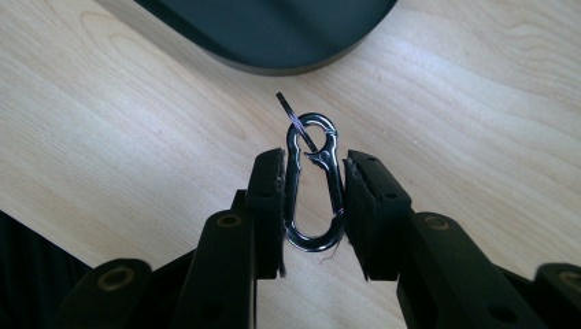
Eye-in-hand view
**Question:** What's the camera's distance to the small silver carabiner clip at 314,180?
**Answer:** 7.7 in

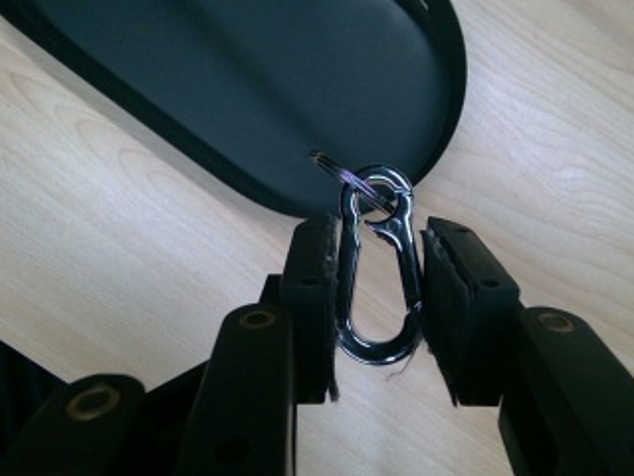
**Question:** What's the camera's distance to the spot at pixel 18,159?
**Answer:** 10.5 in

